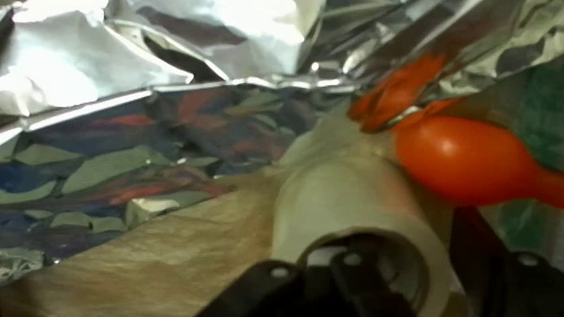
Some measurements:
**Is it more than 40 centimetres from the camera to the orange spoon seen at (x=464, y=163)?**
No

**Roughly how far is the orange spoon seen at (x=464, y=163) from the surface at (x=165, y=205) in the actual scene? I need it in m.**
0.110 metres

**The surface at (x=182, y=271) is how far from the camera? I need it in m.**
0.203 metres

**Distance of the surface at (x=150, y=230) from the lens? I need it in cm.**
19.6 centimetres

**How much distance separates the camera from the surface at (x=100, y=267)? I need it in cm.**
20.5 centimetres

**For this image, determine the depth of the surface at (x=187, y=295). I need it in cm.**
20.8 centimetres

